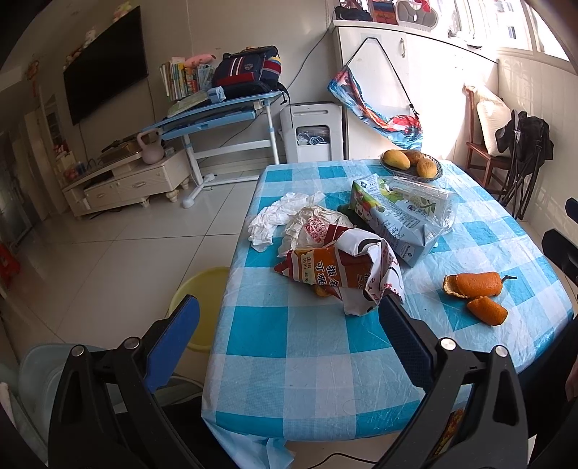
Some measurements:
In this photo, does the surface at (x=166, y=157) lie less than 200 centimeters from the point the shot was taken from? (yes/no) Yes
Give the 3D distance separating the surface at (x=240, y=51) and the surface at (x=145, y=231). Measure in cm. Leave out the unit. 133.0
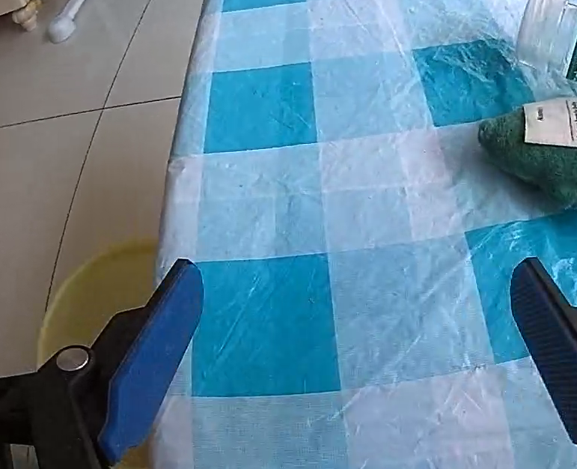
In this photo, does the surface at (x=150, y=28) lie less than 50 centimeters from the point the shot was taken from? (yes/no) No
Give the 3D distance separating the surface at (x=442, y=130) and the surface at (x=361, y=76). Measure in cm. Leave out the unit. 5.4
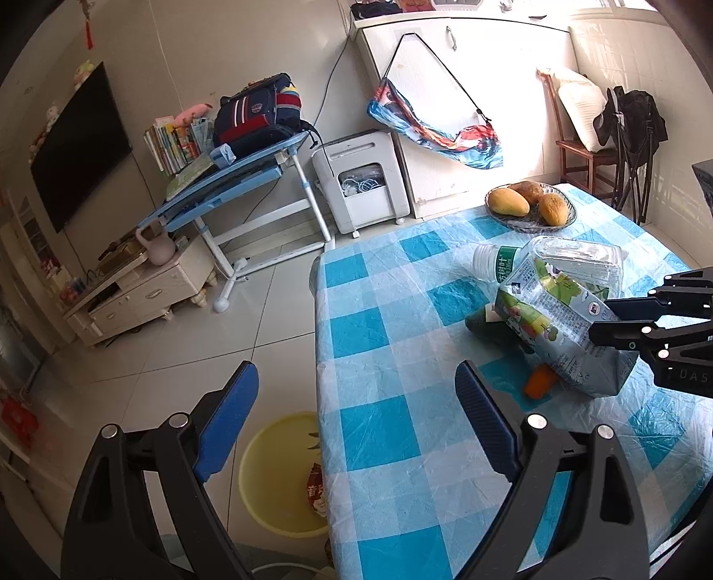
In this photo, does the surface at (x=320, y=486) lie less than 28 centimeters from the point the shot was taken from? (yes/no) No
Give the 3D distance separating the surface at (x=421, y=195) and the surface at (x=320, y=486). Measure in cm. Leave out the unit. 121.0
